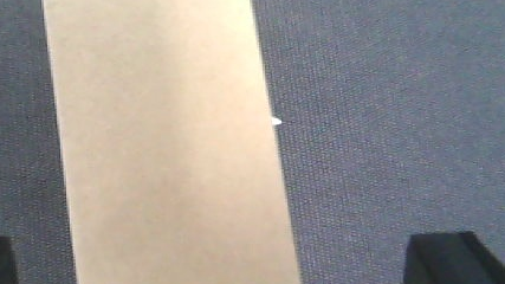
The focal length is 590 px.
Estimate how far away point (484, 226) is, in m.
0.286
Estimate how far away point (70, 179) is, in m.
0.146
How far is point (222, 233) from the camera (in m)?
0.144
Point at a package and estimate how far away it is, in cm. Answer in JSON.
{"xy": [159, 83], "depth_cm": 15.2}
